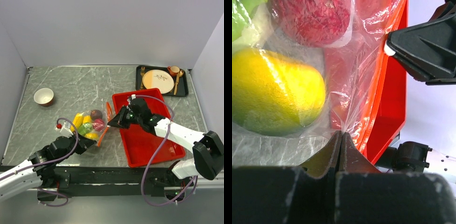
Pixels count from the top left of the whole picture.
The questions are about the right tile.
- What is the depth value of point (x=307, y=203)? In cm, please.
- About 4.6 centimeters
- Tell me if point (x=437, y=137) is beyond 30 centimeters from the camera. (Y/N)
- Y
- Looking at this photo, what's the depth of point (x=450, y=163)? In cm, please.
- About 42.6 centimeters
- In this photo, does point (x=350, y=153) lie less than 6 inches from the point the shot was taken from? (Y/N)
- Y
